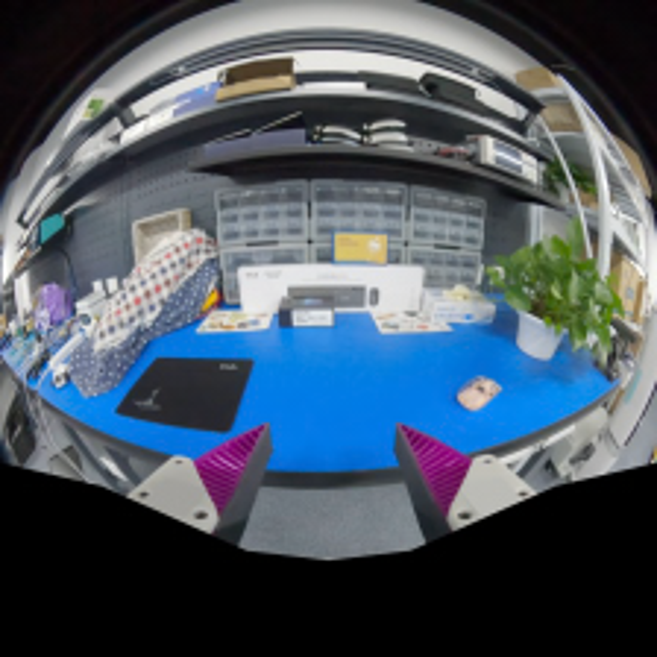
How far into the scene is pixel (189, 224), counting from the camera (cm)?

80.7

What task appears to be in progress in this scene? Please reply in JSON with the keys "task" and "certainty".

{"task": "possibly picking up the computer mouse and placing it on the black mat, although the open gripper is not holding anything", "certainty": "low"}

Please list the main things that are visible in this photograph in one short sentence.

The photograph shows a blue-topped table with a black mat, a computer mouse, a leafy potted plant, patterned fabric, boxes and clear drawer units, with shelves above and two gripper fingers in front.

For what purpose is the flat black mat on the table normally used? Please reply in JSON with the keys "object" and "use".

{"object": "black mouse mat", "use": "providing a smooth surface on which to move a computer mouse"}

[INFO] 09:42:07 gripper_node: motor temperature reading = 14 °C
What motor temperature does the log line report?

The log line reports a motor temperature of 14 °C.

